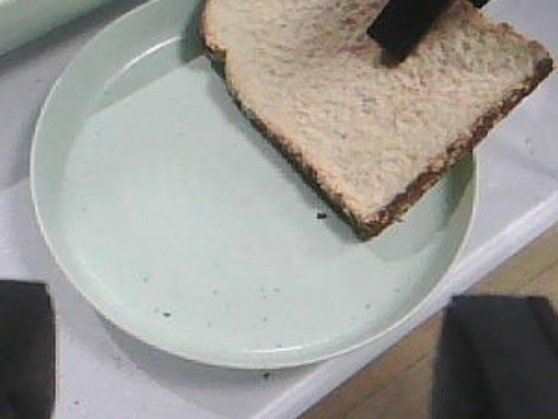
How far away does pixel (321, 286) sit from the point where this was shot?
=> Depth: 14.6 in.
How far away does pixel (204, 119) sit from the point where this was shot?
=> Depth: 16.0 in.
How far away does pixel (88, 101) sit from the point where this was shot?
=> Depth: 15.7 in.
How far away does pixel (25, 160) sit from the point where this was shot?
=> Depth: 15.5 in.
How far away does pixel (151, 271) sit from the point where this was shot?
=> Depth: 14.5 in.
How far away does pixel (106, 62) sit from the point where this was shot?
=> Depth: 15.9 in.
